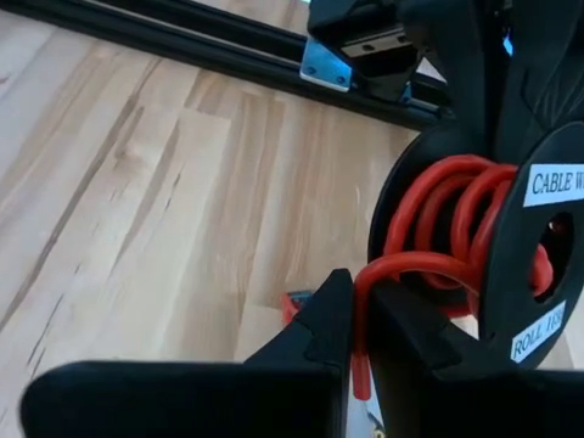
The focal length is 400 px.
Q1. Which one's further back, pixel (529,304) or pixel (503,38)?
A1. Pixel (503,38).

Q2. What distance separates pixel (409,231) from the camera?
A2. 105 mm.

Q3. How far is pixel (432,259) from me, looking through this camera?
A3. 92 mm.

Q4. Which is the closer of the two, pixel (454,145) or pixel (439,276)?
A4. Pixel (439,276).

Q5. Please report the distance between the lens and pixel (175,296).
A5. 256 mm.

